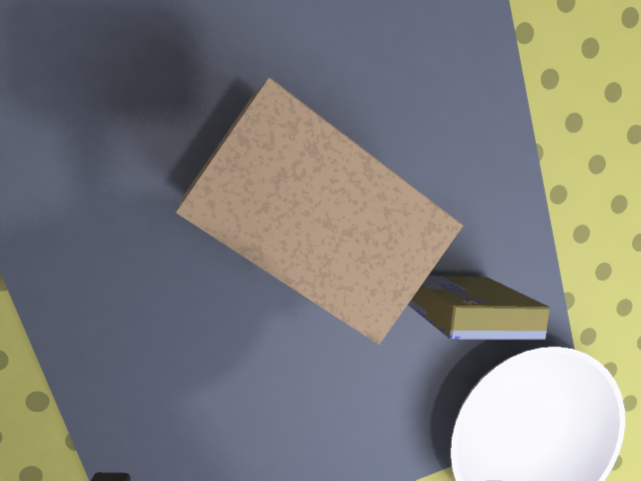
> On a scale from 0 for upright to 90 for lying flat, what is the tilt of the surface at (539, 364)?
50°.
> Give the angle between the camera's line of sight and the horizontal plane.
75°.
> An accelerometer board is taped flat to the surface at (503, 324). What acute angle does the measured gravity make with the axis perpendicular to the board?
0°.
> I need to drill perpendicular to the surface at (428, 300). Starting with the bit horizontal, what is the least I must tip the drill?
0°.
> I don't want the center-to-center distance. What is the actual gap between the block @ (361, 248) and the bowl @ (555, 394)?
7.7 cm.
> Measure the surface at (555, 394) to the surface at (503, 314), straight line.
10.6 cm.
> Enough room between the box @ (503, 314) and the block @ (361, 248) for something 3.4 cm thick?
Nope.
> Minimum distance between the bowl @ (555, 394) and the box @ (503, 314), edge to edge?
2.1 cm.
